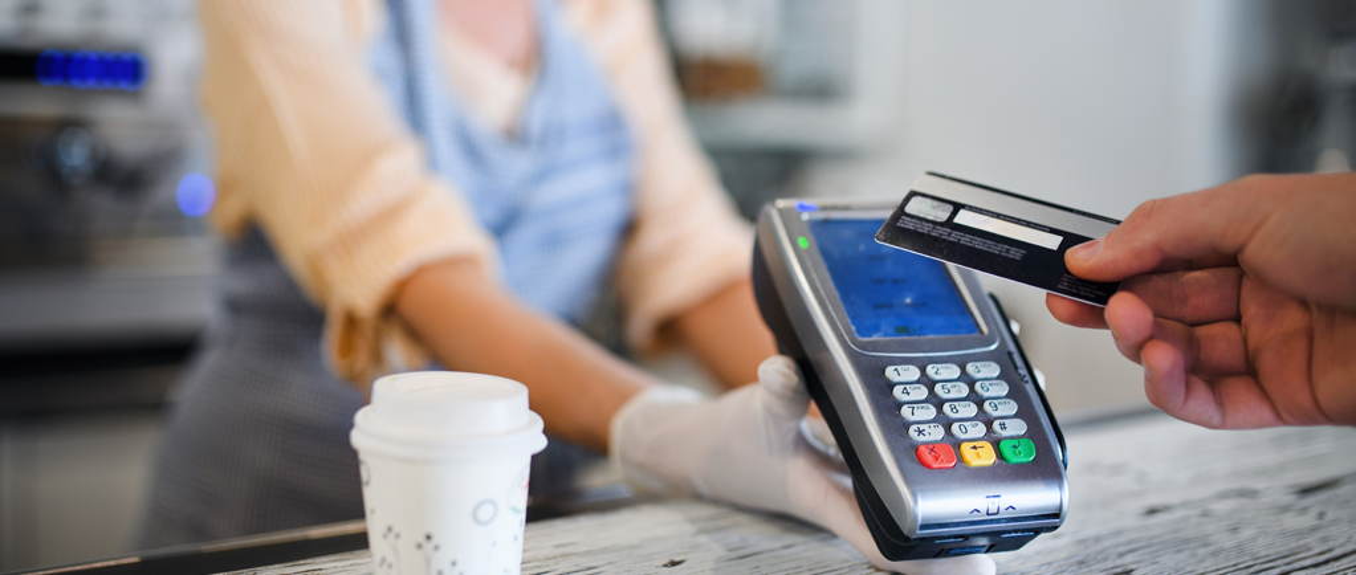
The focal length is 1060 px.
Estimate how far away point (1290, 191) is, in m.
0.322
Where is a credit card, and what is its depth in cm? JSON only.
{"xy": [996, 235], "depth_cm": 35.5}
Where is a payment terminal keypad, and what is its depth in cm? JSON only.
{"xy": [960, 414], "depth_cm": 36.4}
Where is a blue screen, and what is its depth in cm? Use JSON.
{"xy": [888, 284], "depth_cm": 41.1}
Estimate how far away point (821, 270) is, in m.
0.402
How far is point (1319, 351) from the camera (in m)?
0.357
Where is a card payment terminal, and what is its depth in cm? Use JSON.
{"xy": [911, 384], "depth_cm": 37.1}
